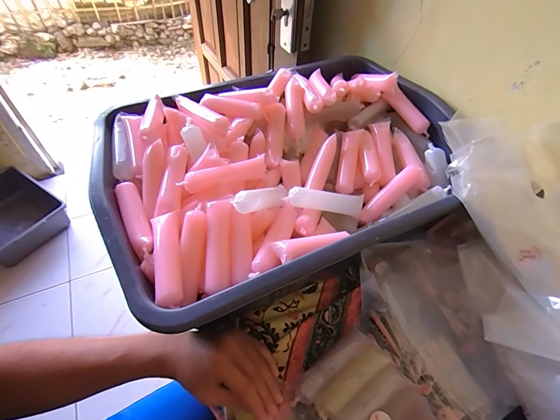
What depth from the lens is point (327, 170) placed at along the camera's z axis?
47.1cm

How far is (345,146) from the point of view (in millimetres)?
494

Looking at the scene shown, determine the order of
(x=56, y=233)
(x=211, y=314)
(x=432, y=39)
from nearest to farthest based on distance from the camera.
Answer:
(x=211, y=314)
(x=432, y=39)
(x=56, y=233)

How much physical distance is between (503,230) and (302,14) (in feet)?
1.82

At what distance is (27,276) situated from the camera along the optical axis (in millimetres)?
1231

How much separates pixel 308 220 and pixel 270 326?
15.0 centimetres

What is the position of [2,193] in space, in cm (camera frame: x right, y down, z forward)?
(-119.9, -7.2, 138.5)

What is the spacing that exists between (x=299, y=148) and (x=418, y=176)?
179mm

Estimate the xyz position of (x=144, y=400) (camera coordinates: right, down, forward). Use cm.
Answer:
(-21.2, 29.9, 50.2)

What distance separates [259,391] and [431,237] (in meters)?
0.31

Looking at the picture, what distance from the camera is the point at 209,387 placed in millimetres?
339

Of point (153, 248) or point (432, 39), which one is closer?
point (153, 248)

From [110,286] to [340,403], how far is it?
1086mm

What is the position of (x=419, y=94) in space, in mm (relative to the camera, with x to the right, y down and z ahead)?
(228, -189, 522)

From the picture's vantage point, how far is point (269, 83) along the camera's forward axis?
0.53 m

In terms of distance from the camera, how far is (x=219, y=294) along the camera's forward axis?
0.989ft

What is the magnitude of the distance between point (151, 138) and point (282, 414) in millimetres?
369

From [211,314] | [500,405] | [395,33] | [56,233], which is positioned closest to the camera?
[211,314]

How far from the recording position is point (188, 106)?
489 mm

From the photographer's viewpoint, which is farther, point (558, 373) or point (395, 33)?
point (395, 33)

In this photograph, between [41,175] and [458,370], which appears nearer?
[458,370]

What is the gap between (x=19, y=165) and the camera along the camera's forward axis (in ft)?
4.82

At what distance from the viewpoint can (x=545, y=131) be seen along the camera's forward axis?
1.291 feet
